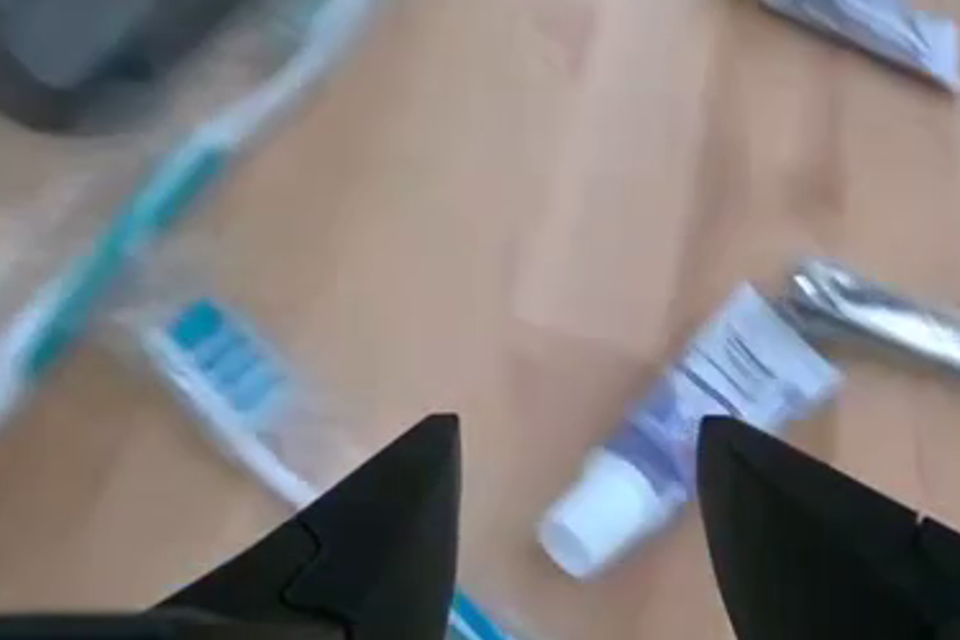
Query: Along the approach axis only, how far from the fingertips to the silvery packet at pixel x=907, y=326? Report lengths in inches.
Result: 4.8 inches.
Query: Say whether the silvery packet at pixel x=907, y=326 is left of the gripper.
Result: No.
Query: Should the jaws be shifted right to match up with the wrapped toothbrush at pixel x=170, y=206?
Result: No.
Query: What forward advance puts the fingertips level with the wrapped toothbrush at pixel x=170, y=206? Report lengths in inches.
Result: 3.9 inches.
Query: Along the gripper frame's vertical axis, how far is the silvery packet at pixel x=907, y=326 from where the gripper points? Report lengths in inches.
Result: Down 1.1 inches.
